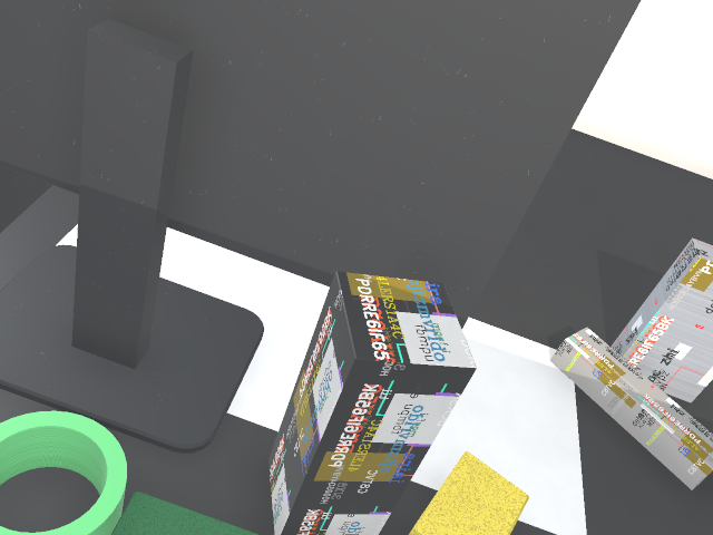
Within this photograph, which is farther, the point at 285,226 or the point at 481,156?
the point at 285,226

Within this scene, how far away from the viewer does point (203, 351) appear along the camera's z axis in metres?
0.590

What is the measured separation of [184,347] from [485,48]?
360 millimetres

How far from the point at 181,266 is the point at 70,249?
0.103m

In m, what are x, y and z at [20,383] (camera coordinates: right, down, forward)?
(-0.255, 0.088, 0.514)

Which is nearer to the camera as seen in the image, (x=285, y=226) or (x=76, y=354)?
(x=285, y=226)

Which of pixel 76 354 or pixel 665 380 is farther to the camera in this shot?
pixel 665 380

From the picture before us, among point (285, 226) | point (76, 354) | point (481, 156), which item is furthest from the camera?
point (76, 354)

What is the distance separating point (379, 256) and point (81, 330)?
0.251 meters

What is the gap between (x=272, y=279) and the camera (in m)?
0.706

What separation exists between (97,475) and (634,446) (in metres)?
0.500

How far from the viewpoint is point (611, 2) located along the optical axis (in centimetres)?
35.4

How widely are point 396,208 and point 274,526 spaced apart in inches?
9.74

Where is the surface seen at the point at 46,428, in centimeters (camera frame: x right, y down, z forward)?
(-20.8, 10.8, 45.3)

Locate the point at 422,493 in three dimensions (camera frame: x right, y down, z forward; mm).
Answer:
(55, 186, 556)

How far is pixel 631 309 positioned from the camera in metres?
0.863

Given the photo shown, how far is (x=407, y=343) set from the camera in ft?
1.262

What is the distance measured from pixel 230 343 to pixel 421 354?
271 mm

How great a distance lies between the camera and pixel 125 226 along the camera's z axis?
0.471 m

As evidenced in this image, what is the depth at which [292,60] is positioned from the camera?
1.333 ft

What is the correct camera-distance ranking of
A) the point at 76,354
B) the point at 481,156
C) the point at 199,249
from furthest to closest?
the point at 199,249 → the point at 76,354 → the point at 481,156

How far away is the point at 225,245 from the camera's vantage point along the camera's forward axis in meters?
0.497

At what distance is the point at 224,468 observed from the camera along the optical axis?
52.1cm
